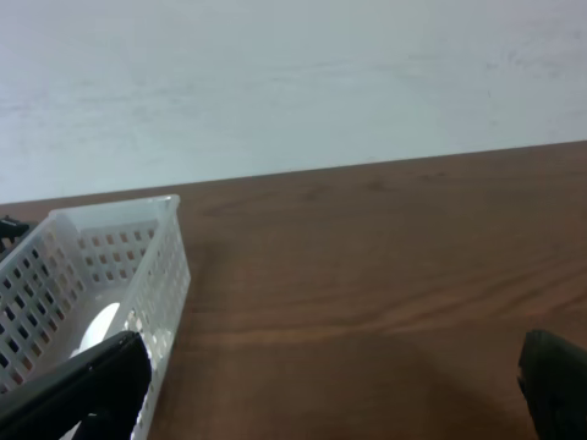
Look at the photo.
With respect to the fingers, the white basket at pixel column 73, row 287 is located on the left.
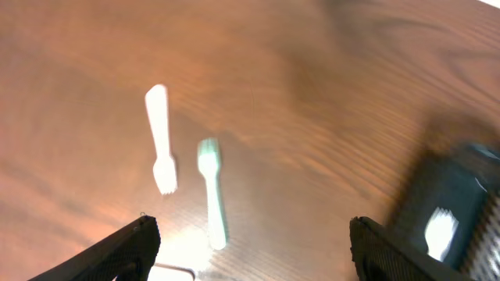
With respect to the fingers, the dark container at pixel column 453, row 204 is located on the right.
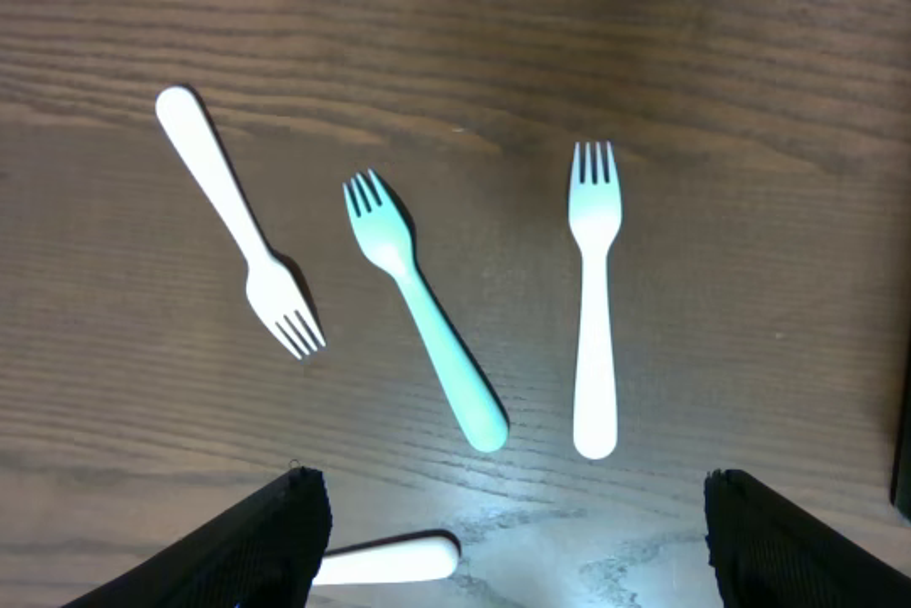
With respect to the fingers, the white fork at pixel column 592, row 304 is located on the right.
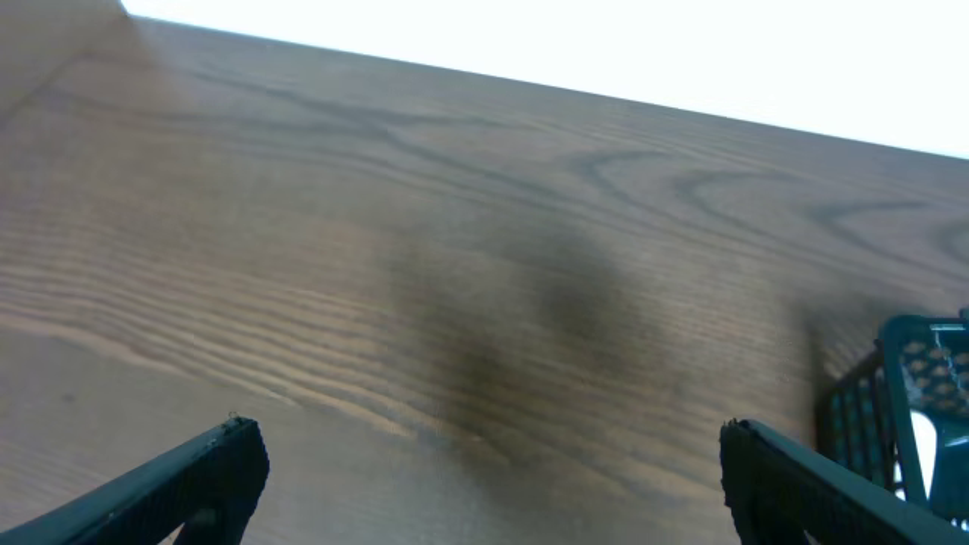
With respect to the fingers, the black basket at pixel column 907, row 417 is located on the right.
